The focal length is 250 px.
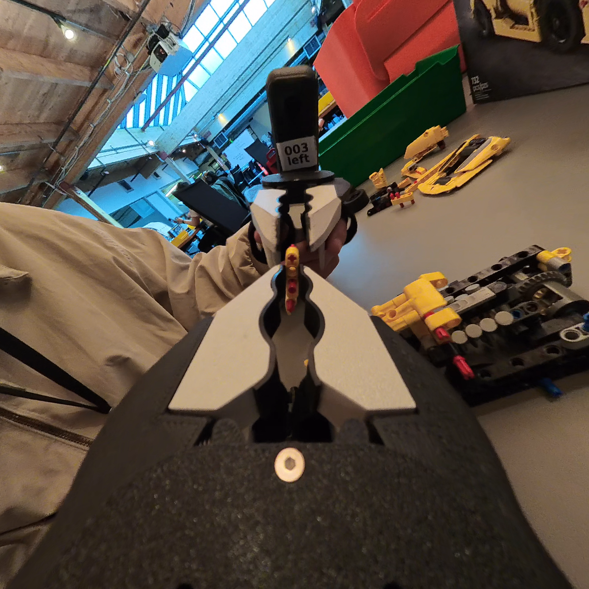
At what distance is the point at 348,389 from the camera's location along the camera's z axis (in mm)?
68

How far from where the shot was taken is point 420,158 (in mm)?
437

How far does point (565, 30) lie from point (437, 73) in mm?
174

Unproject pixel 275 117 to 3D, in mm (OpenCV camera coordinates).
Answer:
(-17, -163, 227)

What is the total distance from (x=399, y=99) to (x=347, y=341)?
0.545 meters

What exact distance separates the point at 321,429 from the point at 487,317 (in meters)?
0.141

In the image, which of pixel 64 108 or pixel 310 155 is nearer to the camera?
pixel 310 155

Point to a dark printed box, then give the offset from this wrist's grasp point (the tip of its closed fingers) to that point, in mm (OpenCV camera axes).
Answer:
(523, 63), offset (316, -303, 188)

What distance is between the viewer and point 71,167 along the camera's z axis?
4576 millimetres

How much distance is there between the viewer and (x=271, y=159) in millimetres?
3063

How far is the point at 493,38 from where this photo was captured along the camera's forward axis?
35.7cm

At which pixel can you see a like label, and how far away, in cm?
[297,154], 25.3 cm

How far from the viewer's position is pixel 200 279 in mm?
422

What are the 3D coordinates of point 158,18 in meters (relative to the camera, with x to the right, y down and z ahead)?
(-1.992, -4.039, 3.617)

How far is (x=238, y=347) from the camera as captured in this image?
82mm

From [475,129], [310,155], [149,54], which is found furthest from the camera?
[149,54]

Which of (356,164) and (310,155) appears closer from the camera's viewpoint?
(310,155)

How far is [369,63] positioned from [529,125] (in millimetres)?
445

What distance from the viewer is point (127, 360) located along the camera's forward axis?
324mm
